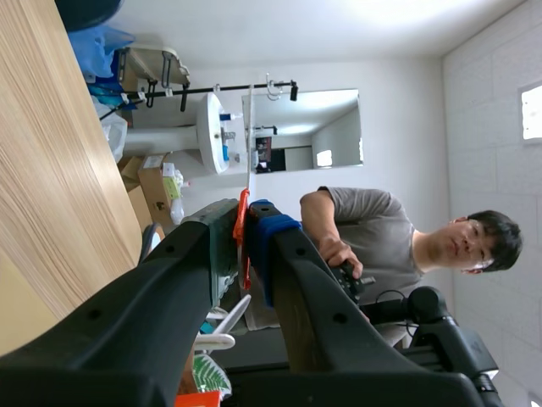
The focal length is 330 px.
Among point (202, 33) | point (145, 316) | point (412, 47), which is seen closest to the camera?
point (145, 316)

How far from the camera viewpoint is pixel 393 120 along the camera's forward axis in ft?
8.187

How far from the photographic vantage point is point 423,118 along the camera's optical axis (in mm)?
2498

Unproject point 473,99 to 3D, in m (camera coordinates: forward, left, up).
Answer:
(2.182, -1.322, 0.680)

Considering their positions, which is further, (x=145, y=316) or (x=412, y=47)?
(x=412, y=47)

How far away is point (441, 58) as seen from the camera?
245.1cm

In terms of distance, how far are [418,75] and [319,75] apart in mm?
750

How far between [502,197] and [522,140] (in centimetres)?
37.4

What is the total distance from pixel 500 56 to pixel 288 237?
8.000 feet

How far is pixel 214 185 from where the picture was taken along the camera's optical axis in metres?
2.365

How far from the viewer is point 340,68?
244.1 cm

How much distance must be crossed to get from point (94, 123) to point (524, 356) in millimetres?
2547

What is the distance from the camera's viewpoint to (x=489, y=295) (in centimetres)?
220.5

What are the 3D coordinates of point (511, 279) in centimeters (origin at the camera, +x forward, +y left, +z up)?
(201.9, -145.6, -48.1)

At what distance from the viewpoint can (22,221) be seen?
1.000 ft

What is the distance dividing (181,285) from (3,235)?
293 millimetres

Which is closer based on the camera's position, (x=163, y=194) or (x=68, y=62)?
(x=68, y=62)

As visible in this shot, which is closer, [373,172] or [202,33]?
[202,33]

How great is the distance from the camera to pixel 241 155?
8.071 feet

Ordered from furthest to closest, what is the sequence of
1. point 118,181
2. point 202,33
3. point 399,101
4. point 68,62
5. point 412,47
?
1. point 399,101
2. point 412,47
3. point 202,33
4. point 118,181
5. point 68,62

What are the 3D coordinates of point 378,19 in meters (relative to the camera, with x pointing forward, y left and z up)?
(1.848, -0.578, 1.025)

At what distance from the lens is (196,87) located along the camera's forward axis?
7.925 ft

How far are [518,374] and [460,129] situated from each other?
1.633 metres
